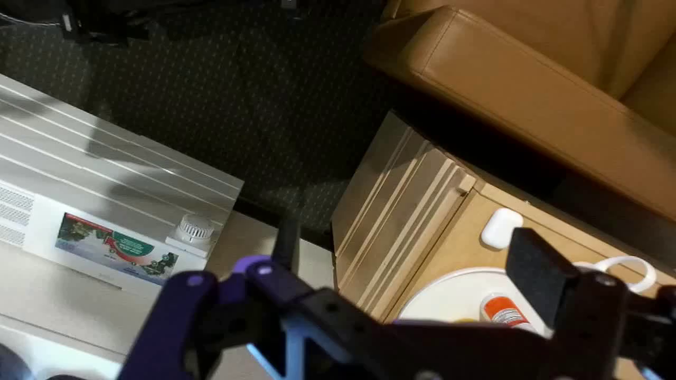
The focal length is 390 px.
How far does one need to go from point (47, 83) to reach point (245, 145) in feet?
2.002

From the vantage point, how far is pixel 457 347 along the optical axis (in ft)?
0.293

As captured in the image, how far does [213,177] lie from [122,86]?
0.444 m

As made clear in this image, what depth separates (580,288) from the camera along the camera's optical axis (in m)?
0.112

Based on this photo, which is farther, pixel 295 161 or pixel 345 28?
pixel 295 161

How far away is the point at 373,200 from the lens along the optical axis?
3.109 ft

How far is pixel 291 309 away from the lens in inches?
3.66

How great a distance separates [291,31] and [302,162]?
0.411 meters

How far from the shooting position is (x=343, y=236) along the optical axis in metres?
1.069

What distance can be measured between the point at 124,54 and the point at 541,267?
1318 millimetres

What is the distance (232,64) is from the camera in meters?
1.187

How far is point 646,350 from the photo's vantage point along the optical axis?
4.51 inches

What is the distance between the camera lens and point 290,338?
96 mm

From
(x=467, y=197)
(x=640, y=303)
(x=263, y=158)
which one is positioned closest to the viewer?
(x=640, y=303)

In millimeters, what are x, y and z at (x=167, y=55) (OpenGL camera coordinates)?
(-515, 412, -1166)

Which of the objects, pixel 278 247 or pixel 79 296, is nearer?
pixel 278 247

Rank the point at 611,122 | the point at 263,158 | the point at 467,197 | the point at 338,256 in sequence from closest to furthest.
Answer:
the point at 467,197 → the point at 611,122 → the point at 338,256 → the point at 263,158

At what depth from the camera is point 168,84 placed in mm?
1197

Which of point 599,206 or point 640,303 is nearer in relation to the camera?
point 640,303

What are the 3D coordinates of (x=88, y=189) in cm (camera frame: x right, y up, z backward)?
(-49.0, 0.5, -76.1)

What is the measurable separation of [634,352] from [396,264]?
21.92 inches

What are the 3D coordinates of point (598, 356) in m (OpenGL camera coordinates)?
(0.053, -0.033, -0.079)

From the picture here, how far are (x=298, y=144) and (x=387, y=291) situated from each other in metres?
0.748
